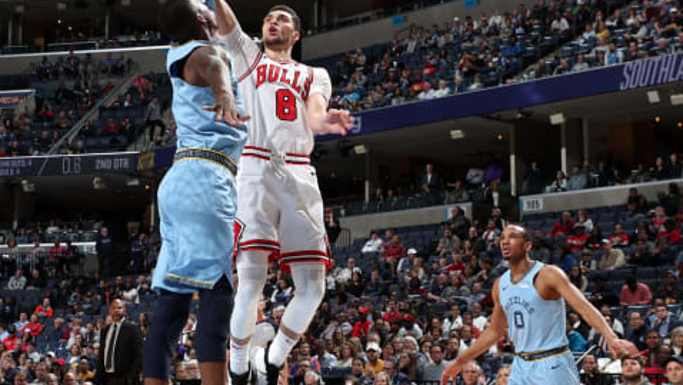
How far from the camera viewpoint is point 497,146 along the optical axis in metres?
33.5

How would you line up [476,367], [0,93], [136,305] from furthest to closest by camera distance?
[0,93] > [136,305] > [476,367]

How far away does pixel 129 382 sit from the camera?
414 inches

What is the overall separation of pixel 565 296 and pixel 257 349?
2.31m

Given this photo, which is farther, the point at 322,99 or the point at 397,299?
the point at 397,299

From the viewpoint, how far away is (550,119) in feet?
93.0

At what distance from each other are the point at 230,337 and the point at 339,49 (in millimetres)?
32061

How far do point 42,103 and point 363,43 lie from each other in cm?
1199

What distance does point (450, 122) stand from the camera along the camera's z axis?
96.7 feet

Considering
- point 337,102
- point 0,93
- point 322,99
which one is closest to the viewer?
point 322,99

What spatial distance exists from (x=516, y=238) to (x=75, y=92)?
108 ft

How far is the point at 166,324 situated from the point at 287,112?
2045 mm

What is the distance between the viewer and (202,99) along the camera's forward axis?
566 centimetres

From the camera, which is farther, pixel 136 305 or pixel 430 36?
pixel 430 36

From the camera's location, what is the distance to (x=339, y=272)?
23.7 metres

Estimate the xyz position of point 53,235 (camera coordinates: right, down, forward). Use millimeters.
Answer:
(-9241, 1383, 34270)

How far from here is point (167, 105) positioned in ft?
121

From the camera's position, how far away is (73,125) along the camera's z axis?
37.7 meters

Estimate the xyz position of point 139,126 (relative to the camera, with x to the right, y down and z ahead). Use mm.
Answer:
(-6815, -2213, 36036)

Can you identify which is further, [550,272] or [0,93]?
[0,93]

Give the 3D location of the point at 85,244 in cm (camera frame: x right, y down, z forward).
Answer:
(-803, 162, 3350)

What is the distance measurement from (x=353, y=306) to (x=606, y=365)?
25.4ft

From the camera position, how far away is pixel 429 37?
33369mm
